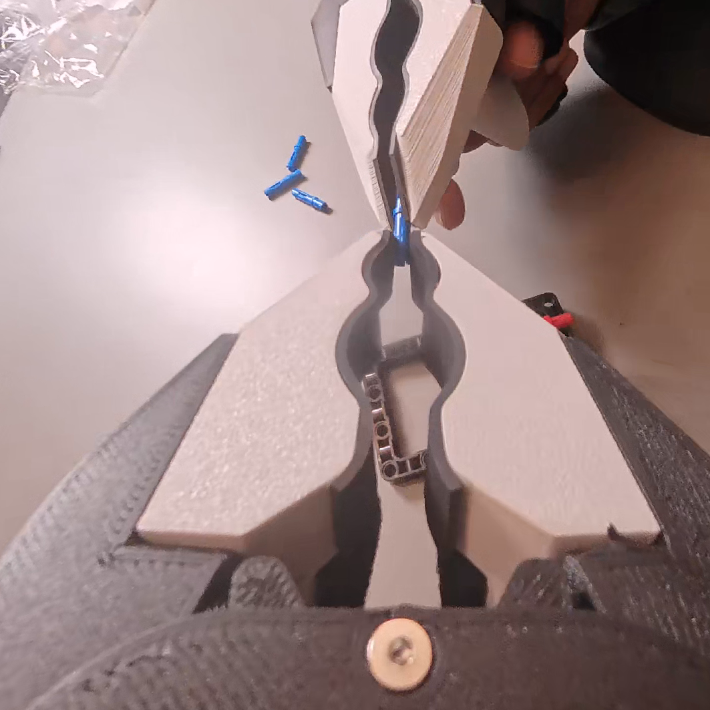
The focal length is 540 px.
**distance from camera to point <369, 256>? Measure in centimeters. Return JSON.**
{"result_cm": 11.8}

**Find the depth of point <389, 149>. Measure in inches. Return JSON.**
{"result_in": 6.2}

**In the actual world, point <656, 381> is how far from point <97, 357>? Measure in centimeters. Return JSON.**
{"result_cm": 26.5}

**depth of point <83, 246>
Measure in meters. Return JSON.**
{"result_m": 0.333}

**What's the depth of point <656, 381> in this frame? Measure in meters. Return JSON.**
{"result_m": 0.202}

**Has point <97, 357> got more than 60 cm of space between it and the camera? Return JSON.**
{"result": false}

